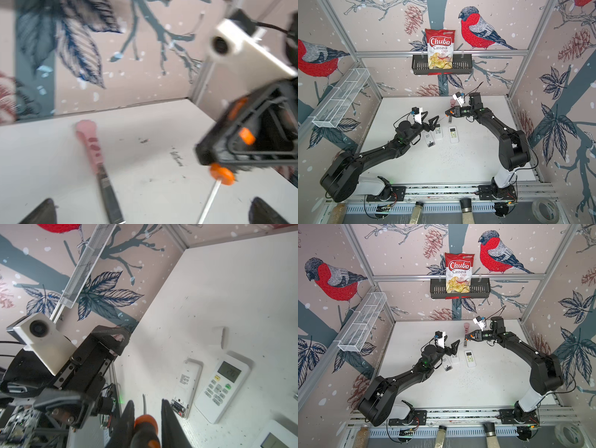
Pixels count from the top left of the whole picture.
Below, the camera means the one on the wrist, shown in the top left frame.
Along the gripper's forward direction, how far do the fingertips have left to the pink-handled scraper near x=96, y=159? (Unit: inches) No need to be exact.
~9 inches
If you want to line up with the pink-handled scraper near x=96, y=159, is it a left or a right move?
left
